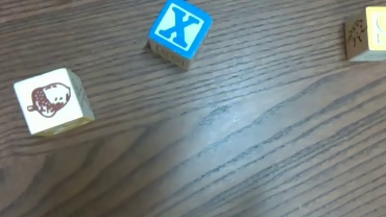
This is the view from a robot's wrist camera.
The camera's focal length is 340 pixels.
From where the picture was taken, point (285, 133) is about 24 centimetres away.
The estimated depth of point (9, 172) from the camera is 23 centimetres.
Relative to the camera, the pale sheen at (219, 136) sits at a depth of 23 centimetres.
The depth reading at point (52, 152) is 23 centimetres.
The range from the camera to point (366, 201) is 23 centimetres.
